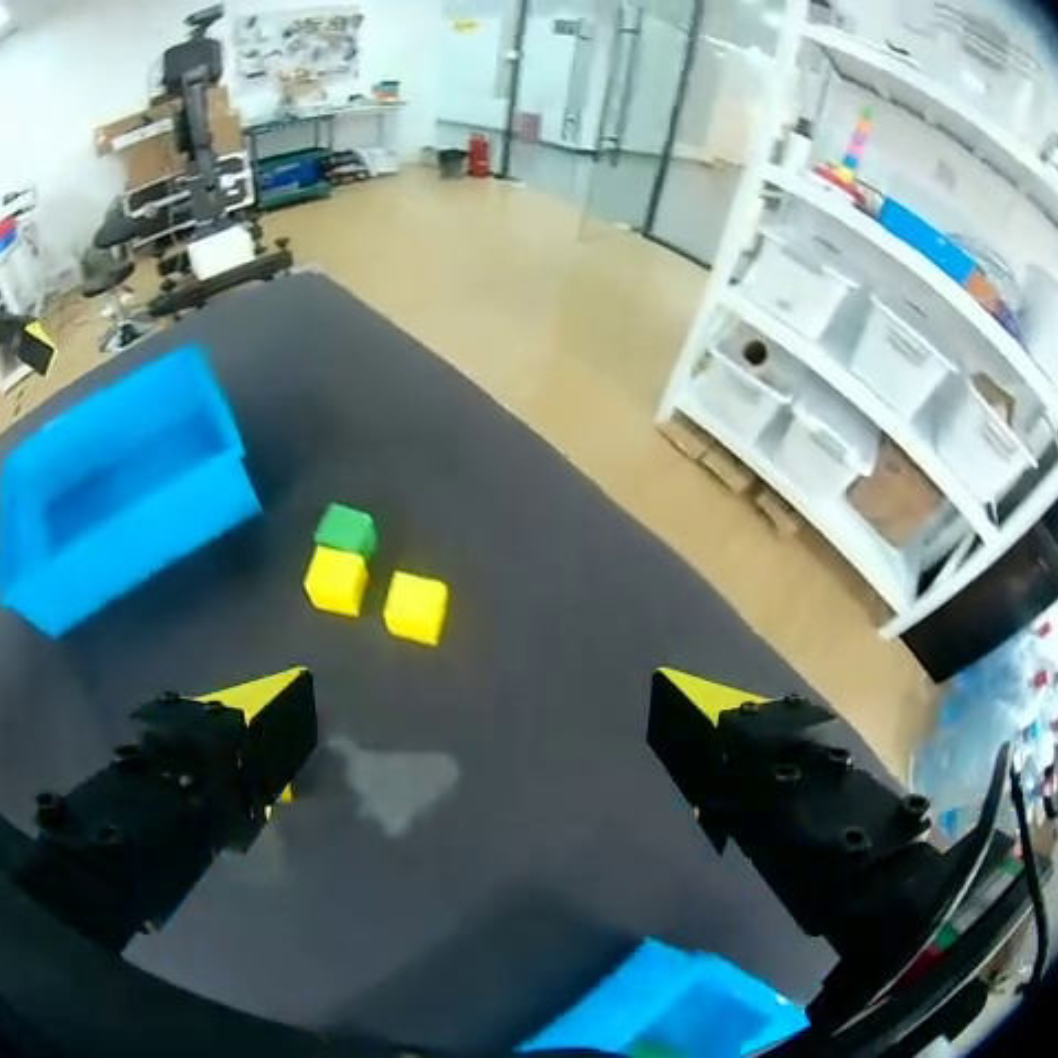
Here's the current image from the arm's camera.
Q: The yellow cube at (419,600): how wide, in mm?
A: Probably around 35 millimetres.
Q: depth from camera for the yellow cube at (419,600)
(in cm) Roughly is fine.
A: The depth is 27 centimetres.
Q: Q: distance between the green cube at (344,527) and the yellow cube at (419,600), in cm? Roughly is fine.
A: Looks like 7 centimetres.
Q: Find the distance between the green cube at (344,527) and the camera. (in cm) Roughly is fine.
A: I'd say 29 centimetres.
